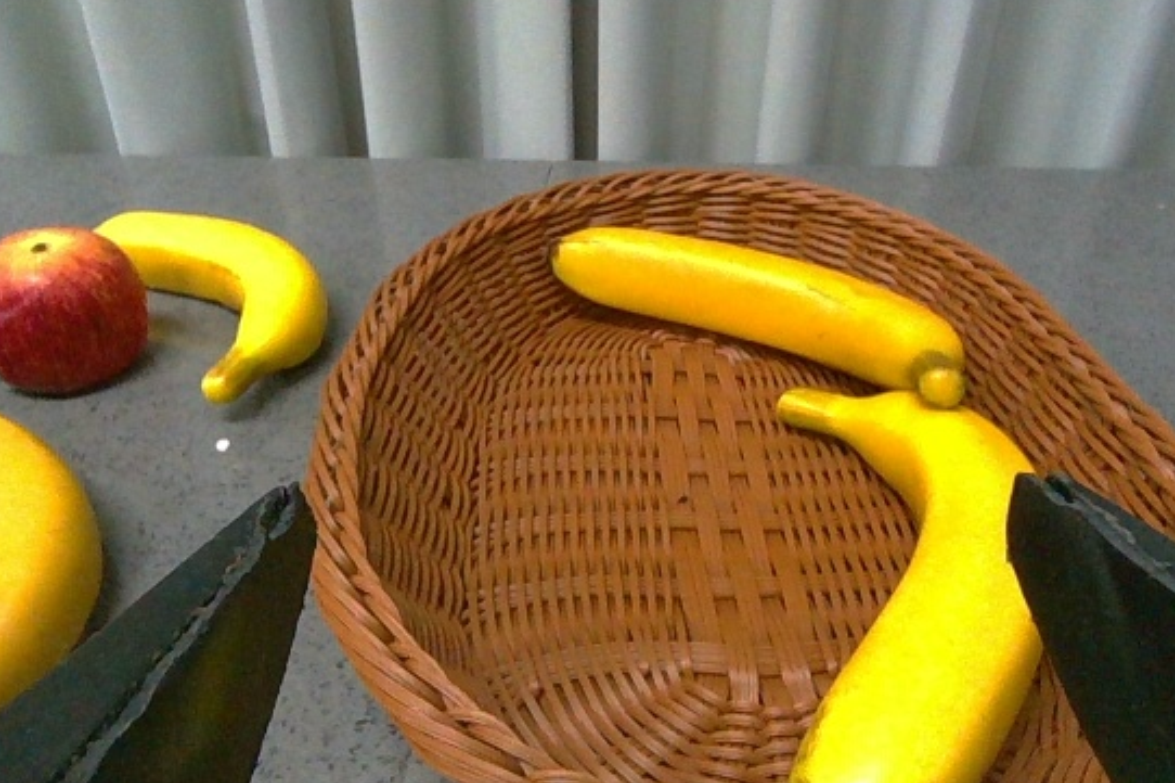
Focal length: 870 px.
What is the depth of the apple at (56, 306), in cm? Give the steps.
Real size ≈ 7.6 cm
Edge pixels: (37, 227), (78, 391)
Size in pixels = sqrt((78 - 37)^2 + (391 - 227)^2) = 169 px
Distance = focal length * real size / size in pixels = 870 * 7.6 / 169 = 39.1 cm
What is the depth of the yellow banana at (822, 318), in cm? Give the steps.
Real size ≈ 17.7 cm
Edge pixels: (561, 239), (964, 361)
Size in pixels = sqrt((964 - 561)^2 + (361 - 239)^2) = 421 px
Distance = focal length * real size / size in pixels = 870 * 17.7 / 421 = 36.6 cm
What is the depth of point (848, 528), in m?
0.297
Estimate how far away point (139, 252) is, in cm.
44.8
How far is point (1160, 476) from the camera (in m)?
0.240
